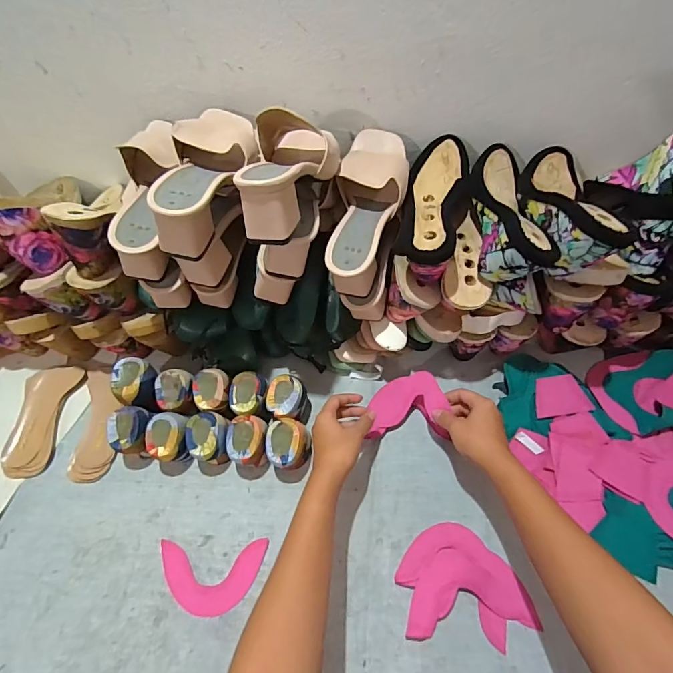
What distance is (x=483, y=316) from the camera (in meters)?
0.559

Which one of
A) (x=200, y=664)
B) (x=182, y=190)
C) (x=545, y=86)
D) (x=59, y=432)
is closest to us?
(x=182, y=190)

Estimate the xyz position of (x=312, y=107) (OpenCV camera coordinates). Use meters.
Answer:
(-0.032, -0.301, 0.548)

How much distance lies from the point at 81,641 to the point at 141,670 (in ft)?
0.262

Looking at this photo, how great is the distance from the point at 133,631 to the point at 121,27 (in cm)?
69.2

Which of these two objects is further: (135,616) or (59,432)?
(59,432)

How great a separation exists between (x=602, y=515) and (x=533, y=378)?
18.5cm

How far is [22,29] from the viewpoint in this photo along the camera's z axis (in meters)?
0.474

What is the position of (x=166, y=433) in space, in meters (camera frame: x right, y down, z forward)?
(-0.219, 0.125, 0.538)

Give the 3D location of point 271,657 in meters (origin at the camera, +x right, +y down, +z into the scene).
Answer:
(-0.050, 0.246, 0.320)

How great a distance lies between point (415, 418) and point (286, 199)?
0.361 metres

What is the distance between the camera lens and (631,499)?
20.56 inches

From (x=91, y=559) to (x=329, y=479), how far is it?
1.092 ft

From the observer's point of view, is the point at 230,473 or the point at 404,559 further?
the point at 230,473

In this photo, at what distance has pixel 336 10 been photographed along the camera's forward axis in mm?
455

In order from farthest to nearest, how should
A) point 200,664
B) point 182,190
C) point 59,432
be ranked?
point 59,432 > point 200,664 > point 182,190

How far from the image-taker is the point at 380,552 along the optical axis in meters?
0.513

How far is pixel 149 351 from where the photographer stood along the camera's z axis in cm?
66.1

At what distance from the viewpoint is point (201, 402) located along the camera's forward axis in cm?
56.9

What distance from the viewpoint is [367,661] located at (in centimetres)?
45.6

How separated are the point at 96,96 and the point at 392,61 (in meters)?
0.380

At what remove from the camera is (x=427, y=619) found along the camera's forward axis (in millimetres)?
468

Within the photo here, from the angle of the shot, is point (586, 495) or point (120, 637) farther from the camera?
point (586, 495)
